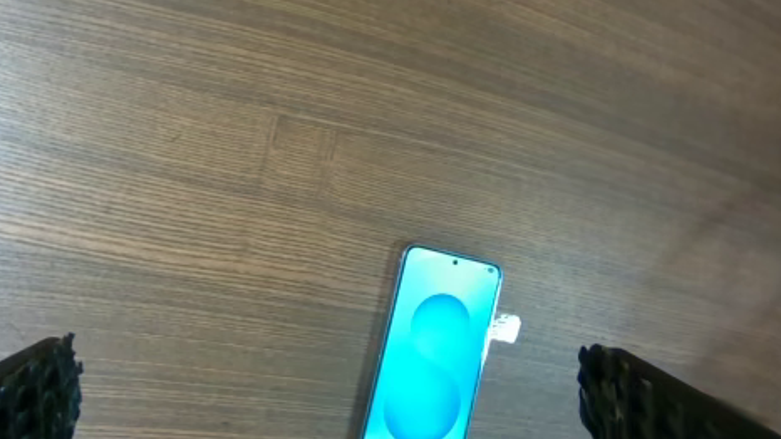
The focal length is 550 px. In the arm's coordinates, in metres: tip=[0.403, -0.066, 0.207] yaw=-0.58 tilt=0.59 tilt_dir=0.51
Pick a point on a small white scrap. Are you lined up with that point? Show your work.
Small white scrap: at (505, 327)
Spot straight below the gripper: (222, 258)
Offset right in the picture ≈ 0.186 m
Offset up in the picture ≈ -0.049 m
Picture right, in the arm's axes = (cos(yaw), sin(yaw)) = (cos(-0.58), sin(-0.58)) = (0.836, -0.548)
Picture up, in the arm's axes = (-sin(yaw), cos(yaw)) = (0.548, 0.836)
Move = offset right × picture right + offset up × picture up = 0.186 × (0.836, -0.548) + (-0.049) × (0.548, 0.836) = (0.129, -0.143) m
Goal = tip + move = (0.403, -0.066) + (0.129, -0.143) = (0.532, -0.209) m
Distance to move = √(0.129² + (-0.143)²) = 0.193 m
Lined up (within 0.02 m)? 0.193 ≥ 0.02, so no
